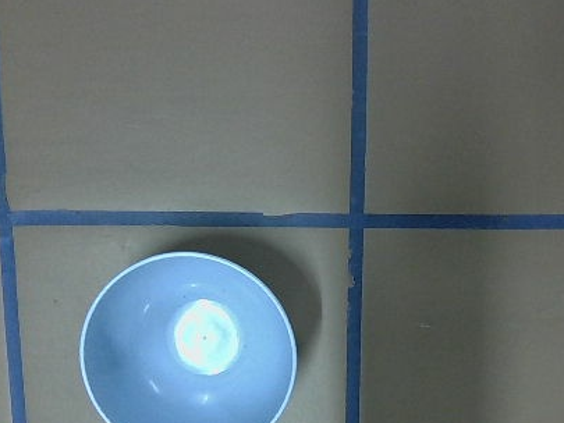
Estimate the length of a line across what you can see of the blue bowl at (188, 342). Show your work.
True size ~ 13.5 cm
Edge pixels: (80, 356), (295, 356)
Size in pixels = 295 - 80 = 215 px
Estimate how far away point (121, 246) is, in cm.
44.9
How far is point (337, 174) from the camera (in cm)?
43.9
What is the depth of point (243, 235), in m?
0.448
